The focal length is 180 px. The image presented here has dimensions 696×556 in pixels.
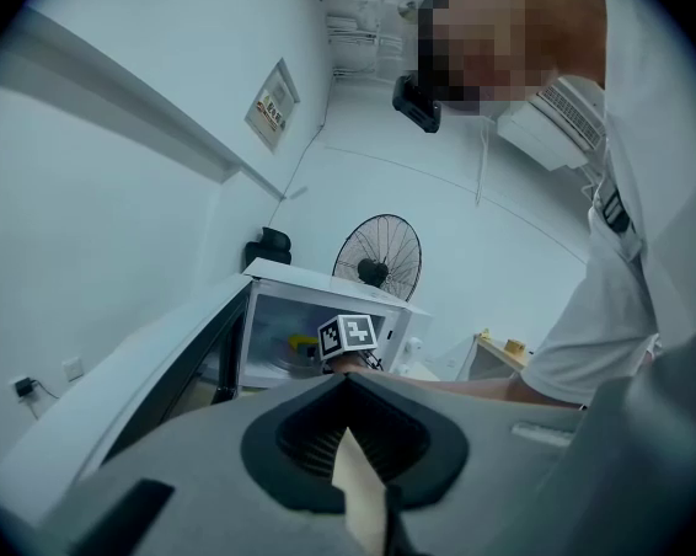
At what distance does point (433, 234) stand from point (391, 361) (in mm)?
1543

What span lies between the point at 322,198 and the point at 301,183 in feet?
0.86

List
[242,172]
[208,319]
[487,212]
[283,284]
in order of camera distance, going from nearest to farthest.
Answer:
[208,319]
[283,284]
[242,172]
[487,212]

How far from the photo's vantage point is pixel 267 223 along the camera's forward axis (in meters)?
1.50

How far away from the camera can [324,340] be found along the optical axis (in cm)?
32.0

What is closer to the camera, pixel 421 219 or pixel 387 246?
pixel 387 246

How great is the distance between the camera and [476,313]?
1.70m

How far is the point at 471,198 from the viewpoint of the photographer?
1607mm

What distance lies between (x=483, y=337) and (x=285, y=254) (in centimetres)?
214.6

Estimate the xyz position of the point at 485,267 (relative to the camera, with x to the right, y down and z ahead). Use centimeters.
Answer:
(139.6, -11.4, 165.8)

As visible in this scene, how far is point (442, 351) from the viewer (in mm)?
1758

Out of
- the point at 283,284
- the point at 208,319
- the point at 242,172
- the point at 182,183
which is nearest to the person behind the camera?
the point at 208,319

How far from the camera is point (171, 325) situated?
87 mm

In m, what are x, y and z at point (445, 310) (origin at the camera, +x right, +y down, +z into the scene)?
(0.971, 0.319, 1.713)

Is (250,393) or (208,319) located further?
(250,393)

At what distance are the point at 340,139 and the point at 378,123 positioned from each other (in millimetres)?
431

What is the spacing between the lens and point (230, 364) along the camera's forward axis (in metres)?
0.25

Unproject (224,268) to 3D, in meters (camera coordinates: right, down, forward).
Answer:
(-0.872, -0.070, 1.161)

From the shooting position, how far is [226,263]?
1.17 meters

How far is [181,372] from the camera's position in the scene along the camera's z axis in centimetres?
7.2

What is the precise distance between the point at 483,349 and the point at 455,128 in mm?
2373

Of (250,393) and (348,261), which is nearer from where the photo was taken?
(250,393)

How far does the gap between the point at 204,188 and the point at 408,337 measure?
125.9 cm
